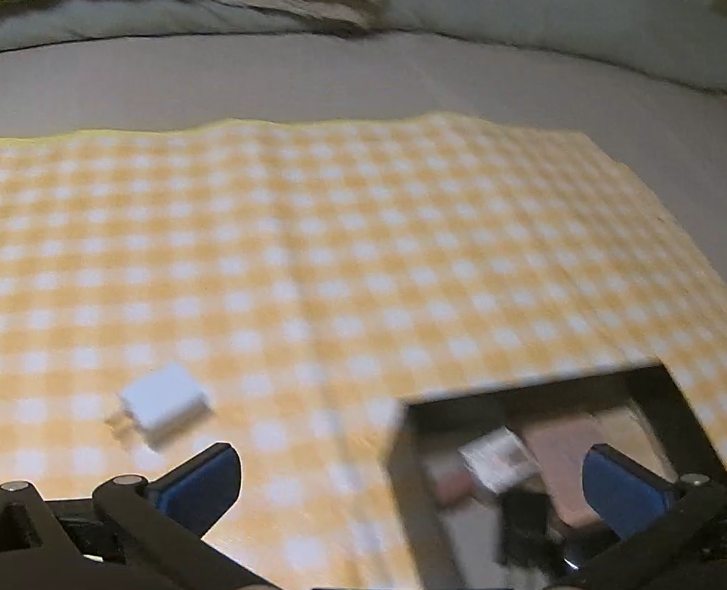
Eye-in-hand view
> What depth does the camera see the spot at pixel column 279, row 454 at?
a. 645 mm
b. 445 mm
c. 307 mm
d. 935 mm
c.
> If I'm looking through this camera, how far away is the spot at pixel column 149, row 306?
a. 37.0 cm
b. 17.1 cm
a.
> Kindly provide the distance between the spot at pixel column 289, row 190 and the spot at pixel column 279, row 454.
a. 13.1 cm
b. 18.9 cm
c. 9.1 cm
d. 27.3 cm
d.
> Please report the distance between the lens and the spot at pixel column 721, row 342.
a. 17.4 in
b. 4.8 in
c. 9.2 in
a.
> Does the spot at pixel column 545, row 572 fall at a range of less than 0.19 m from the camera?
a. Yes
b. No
b.
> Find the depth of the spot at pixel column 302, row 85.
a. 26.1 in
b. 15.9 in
a.
